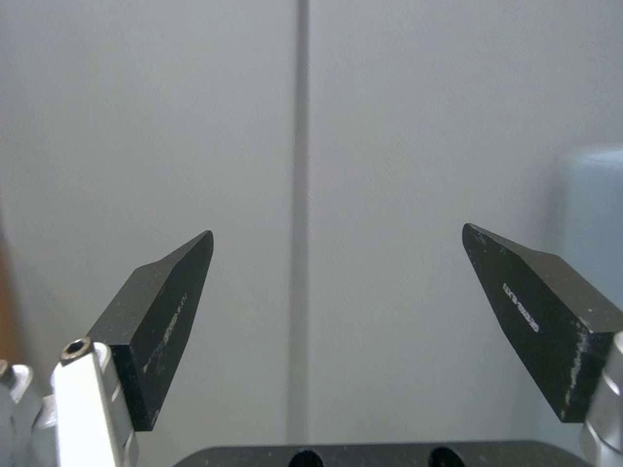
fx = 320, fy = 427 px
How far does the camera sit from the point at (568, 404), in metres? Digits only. 0.081
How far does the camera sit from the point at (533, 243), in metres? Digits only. 0.313
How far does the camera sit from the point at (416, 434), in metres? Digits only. 0.416
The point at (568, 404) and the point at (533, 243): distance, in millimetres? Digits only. 280
